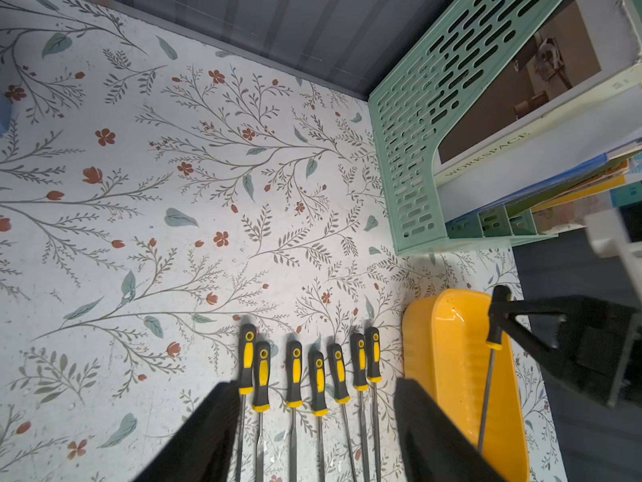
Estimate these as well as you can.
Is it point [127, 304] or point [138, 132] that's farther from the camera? I think point [138, 132].
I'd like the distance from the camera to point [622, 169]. About 0.317 metres.
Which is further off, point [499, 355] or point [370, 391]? I think point [499, 355].
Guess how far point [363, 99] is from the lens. Point [363, 99] sits about 0.463 metres away.
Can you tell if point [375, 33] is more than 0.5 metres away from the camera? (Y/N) N
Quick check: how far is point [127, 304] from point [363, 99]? approx 0.436 metres
